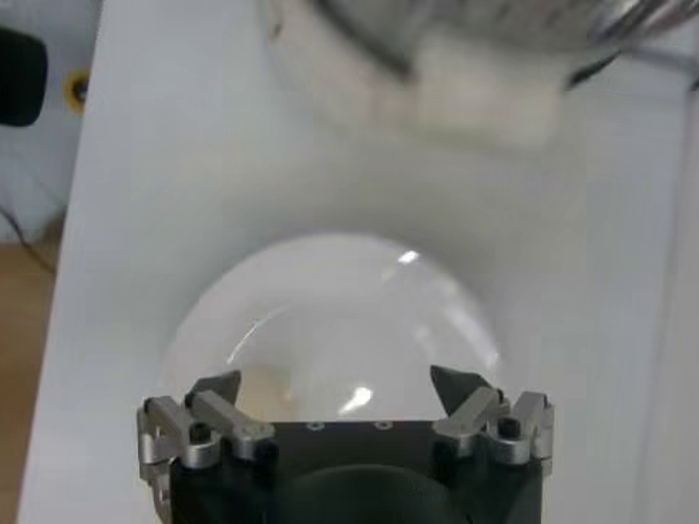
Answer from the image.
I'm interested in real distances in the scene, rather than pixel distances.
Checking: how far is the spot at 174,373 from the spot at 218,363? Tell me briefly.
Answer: Best guess: 3.8 cm.
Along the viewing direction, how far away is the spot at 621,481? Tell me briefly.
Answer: 49.4 cm or so.
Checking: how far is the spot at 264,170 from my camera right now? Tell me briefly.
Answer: 41.7 cm or so.
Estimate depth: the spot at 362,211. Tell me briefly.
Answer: Approximately 43.7 cm.
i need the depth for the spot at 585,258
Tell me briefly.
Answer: The depth is 48.9 cm.
